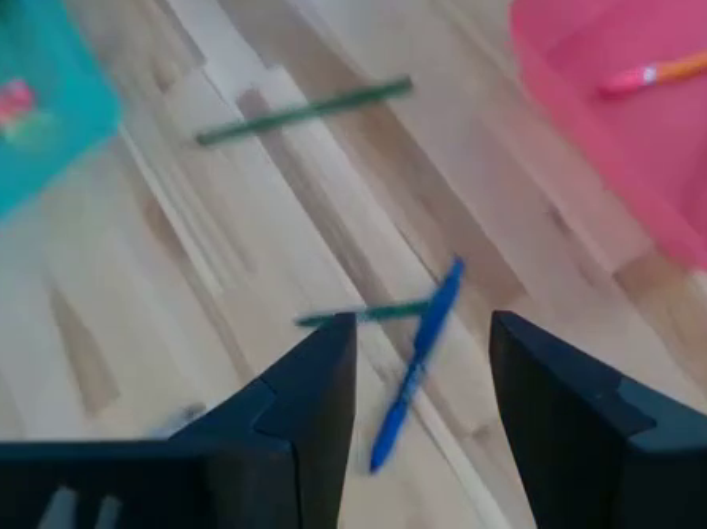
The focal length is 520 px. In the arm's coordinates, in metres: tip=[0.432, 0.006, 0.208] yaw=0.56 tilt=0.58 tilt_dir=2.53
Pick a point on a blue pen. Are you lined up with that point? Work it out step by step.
Blue pen: at (417, 365)
Going straight down, the gripper lands at: (485, 332)
Error right in the picture: about -0.041 m
Error up in the picture: about -0.019 m
Picture right, in the arm's axes = (cos(yaw), sin(yaw)) = (cos(0.56), sin(0.56)) = (0.847, 0.531)
Picture up, in the arm's axes = (-sin(yaw), cos(yaw)) = (-0.531, 0.847)
Move = error right * picture right + error up * picture up = -0.041 * (0.847, 0.531) + (-0.019) * (-0.531, 0.847) = (-0.025, -0.038) m
New position = tip + move = (0.432, 0.006) + (-0.025, -0.038) = (0.407, -0.032) m
Distance to move = sqrt((-0.025)^2 + (-0.038)^2) = 0.045 m
Lined up (within 0.02 m)? 0.045 >= 0.02, so no
